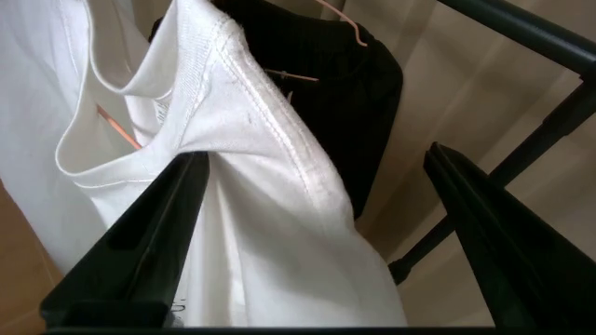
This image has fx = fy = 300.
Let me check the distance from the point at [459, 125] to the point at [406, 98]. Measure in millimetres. 120
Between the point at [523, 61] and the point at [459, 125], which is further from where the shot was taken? point at [459, 125]
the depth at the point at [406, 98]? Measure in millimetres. 625
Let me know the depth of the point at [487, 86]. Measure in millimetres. 486
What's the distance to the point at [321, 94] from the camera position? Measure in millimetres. 571
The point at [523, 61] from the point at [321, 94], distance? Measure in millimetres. 315
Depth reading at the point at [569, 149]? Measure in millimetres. 436
